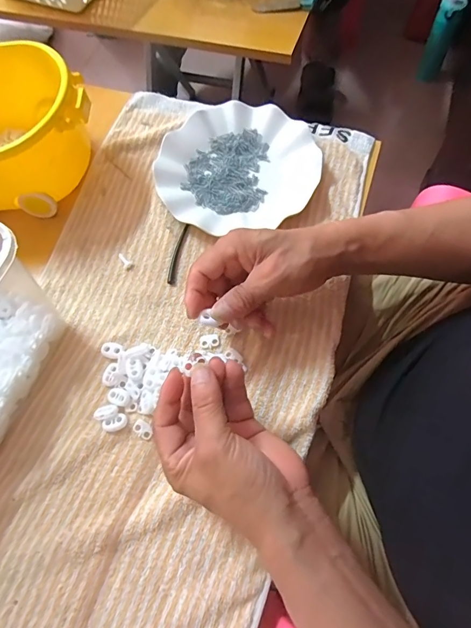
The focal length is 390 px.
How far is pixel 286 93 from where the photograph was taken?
1.193 metres

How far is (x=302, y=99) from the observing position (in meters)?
1.215

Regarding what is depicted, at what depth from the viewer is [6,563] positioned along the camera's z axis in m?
0.323

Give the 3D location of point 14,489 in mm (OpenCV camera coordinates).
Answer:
(-192, 153, 342)

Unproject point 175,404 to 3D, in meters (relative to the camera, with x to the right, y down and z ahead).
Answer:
(-0.044, 0.067, 0.290)

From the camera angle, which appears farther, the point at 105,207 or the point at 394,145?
the point at 394,145

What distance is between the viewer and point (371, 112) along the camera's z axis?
1.198m

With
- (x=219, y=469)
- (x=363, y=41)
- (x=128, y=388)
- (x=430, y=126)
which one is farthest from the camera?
(x=363, y=41)

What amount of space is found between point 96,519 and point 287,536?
174mm

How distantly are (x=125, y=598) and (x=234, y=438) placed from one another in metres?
0.168

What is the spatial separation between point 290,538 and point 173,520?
0.119 metres

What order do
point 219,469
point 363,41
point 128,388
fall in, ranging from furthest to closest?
point 363,41, point 128,388, point 219,469

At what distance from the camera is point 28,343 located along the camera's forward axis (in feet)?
1.141

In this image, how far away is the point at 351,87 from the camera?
3.869 feet

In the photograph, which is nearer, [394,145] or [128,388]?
[128,388]

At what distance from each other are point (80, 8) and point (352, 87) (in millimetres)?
842

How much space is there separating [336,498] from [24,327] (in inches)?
13.31

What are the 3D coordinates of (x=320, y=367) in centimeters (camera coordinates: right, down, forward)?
(7.9, 5.0, 36.6)

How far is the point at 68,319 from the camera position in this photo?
0.405 m

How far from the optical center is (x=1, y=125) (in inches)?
19.89

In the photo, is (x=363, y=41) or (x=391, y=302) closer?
(x=391, y=302)

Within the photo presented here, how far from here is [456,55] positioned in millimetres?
1168

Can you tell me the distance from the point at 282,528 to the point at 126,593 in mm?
155
